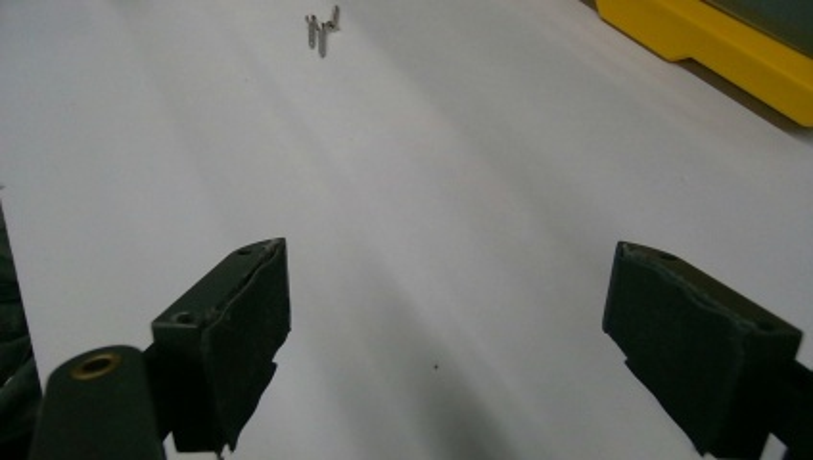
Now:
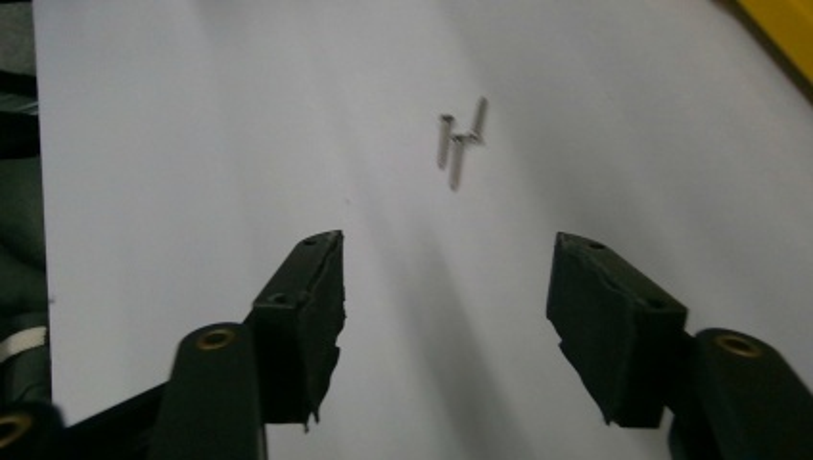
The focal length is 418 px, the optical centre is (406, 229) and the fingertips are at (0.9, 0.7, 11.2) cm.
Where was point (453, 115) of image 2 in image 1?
[315, 14]
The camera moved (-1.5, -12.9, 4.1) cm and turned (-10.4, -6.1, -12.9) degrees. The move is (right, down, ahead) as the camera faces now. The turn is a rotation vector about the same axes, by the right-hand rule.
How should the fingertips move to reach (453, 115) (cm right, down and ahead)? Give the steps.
Match in image 1: (315, 14)
Lens distortion: small
Corrected for the turn = (315, 14) rotated by (10.4, 6.1, 12.9) degrees = (417, -101)
Parallax in y = -101 - 115 = -216 px
Pixels from centre = -101 - 229 = -330 px
Depth = (focal length · move down - pixels from centre · move ahead) / parallax = (418 · (-12.9) - (-330) · 4.1) / (-216) = (-5392.2 - (-1353)) / (-216) = -4039.2 / (-216) = 18.7 cm
Right of the camera = (x - centre x) · depth / focal length = (453 - 406) · 18.7 / 418 = 2.1 cm
Down from the camera = (y - centre y) · depth / focal length = (115 - 229) · 18.7 / 418 = -5.1 cm
Offset = (right, down, depth) - fingertips = (2.1, -5.1, 18.7) - (0.9, 0.7, 11.2) = (1.2, -5.8, 7.5) cm
Would the fingertips close on that exact spot? no
